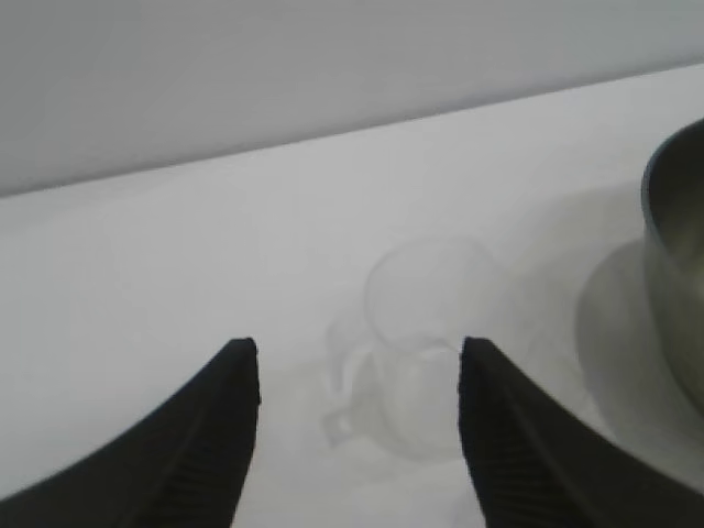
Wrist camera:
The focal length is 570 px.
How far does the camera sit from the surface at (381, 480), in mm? It's 238 millimeters away.
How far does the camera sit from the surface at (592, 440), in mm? It's 82 millimeters away.
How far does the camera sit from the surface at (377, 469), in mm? It's 242 millimeters away.
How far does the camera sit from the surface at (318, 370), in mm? It's 281 millimeters away.
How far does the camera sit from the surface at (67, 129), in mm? It's 414 millimeters away.
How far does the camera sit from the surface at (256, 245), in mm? It's 358 millimeters away.
